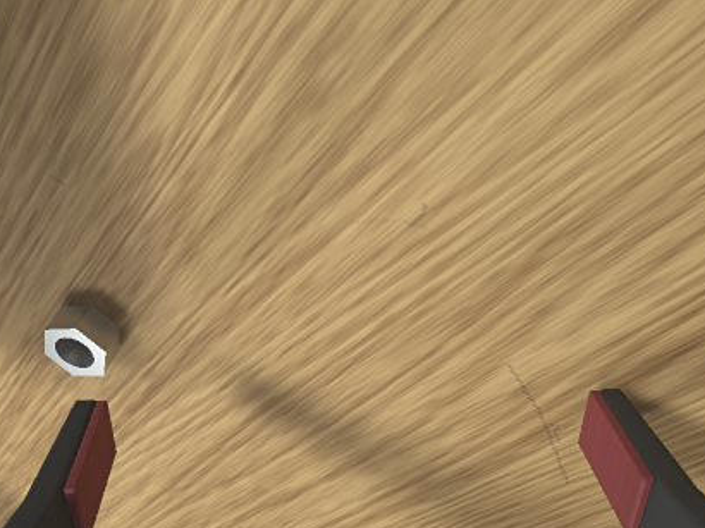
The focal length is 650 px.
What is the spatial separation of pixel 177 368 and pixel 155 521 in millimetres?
82

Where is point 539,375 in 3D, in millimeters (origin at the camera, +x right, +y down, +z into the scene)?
(39, 23, 146)

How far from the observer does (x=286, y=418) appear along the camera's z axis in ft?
0.564

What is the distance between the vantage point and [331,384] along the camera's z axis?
0.160m

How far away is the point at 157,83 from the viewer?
4.54 inches

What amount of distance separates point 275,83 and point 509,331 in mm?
70

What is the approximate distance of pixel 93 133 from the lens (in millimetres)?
125

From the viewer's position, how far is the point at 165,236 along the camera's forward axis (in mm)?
139

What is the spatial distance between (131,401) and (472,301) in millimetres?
101

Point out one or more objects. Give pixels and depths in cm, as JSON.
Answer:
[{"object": "nut", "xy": [86, 331], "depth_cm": 15.3}]

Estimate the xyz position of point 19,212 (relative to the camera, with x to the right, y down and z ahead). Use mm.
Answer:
(-76, -12, 142)

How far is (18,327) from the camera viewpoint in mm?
169

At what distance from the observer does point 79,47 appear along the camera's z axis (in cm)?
11.3

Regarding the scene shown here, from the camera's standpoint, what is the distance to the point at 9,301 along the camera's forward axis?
16.3 cm
